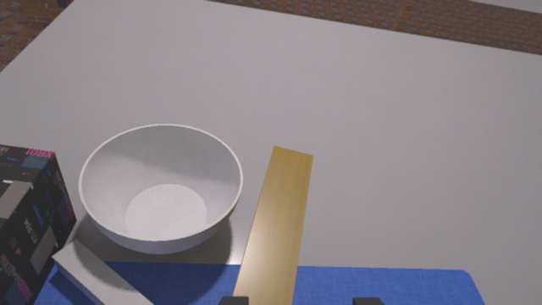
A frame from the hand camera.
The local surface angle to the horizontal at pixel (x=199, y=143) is 77 degrees.
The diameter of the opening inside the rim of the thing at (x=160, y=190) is 0.150 m.
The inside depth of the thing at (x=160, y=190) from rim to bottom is 0.065 m.
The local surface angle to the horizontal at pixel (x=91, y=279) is 0 degrees.
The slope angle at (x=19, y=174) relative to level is 0 degrees.
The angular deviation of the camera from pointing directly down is 48 degrees.
